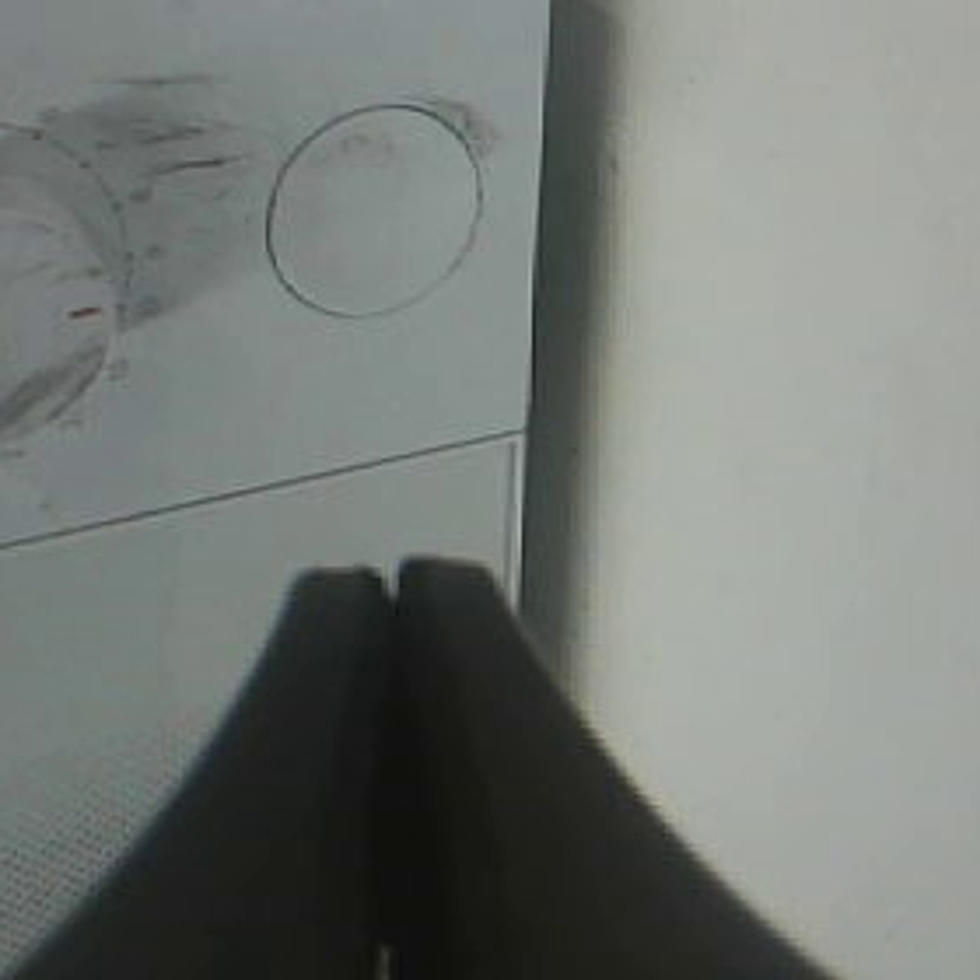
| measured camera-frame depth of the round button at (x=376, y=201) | 27 cm |
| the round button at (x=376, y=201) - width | 3 cm |
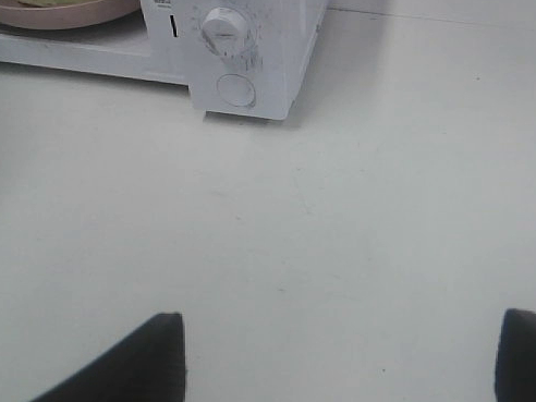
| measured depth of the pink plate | 51 cm |
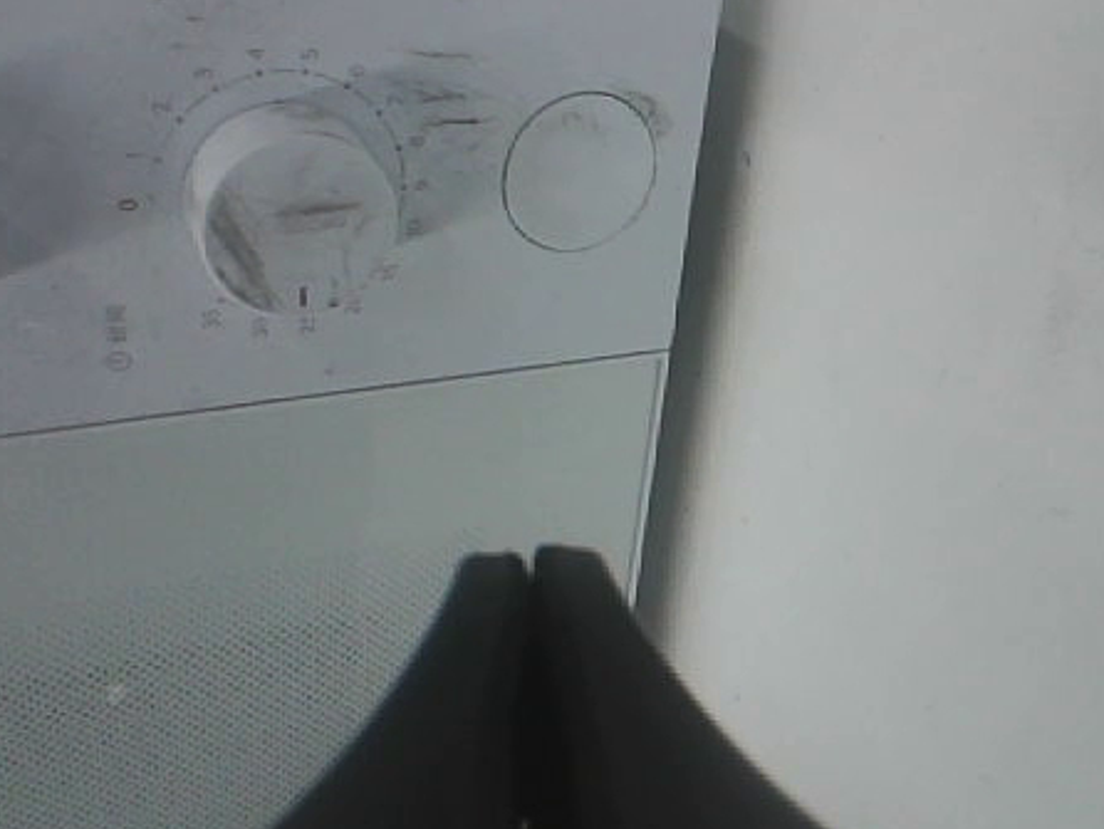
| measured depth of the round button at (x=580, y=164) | 26 cm |
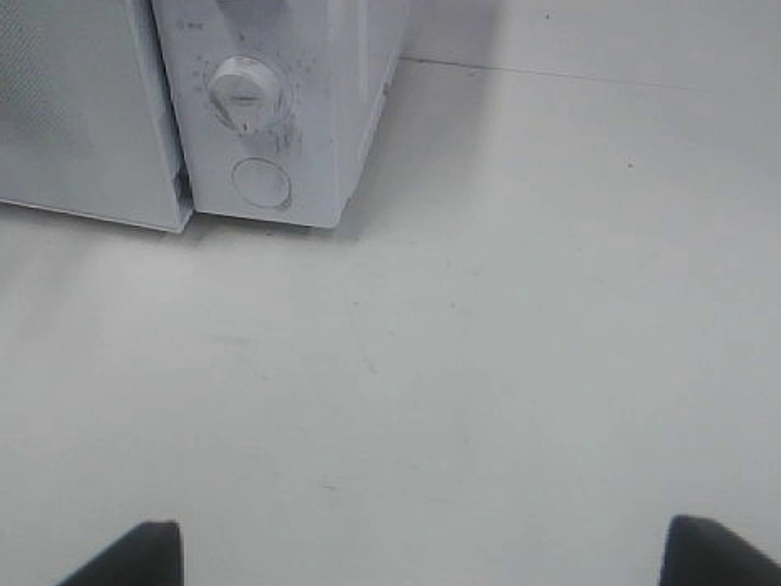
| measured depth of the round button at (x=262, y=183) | 50 cm |
